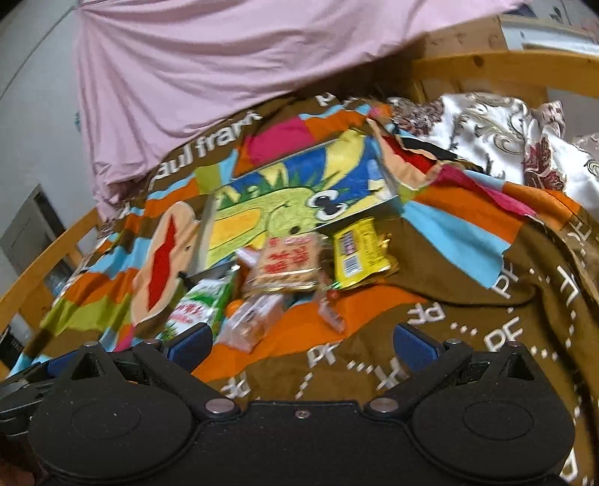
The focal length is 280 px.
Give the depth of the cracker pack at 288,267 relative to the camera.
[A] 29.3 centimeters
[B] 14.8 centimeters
A
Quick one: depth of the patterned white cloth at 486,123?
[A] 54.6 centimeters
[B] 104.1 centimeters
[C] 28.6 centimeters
C
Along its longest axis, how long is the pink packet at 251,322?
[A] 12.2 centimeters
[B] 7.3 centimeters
B
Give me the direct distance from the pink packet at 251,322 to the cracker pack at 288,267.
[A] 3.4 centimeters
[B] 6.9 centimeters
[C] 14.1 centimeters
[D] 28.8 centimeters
B
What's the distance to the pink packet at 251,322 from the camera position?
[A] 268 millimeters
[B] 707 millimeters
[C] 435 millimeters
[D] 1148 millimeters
A
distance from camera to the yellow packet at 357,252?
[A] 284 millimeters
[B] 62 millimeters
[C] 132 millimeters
A
